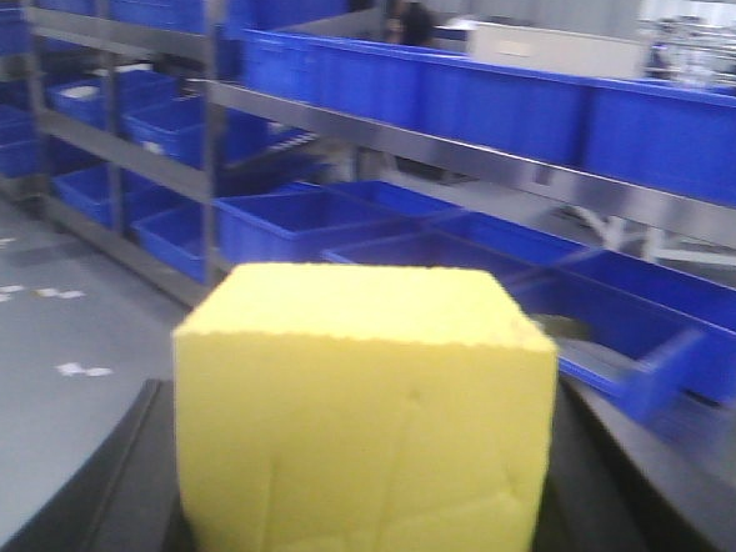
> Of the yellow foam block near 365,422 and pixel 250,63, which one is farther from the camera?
That's pixel 250,63.
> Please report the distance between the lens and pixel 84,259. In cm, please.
I'd estimate 281.9cm.
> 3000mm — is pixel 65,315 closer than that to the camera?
yes
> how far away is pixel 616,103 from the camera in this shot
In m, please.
Roughly 1.060m from the viewpoint.
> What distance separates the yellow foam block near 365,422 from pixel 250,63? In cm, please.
Somewhere around 165.8cm.
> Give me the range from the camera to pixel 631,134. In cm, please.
The depth is 104.4cm.
